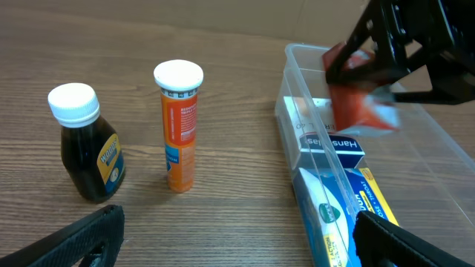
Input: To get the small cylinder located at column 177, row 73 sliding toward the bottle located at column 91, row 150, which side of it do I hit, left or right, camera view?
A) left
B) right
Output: B
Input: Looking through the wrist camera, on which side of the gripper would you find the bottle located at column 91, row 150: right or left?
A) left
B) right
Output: A
